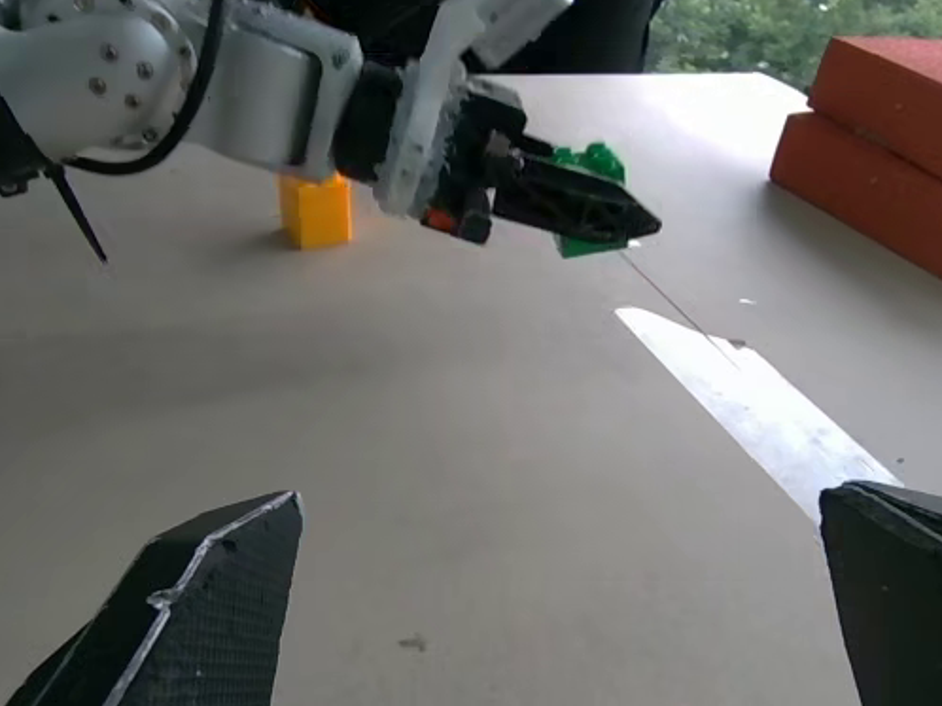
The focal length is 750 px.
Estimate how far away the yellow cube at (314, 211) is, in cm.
42.7
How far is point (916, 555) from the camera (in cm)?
7.6
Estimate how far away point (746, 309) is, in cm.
43.1
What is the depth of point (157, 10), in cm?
25.4
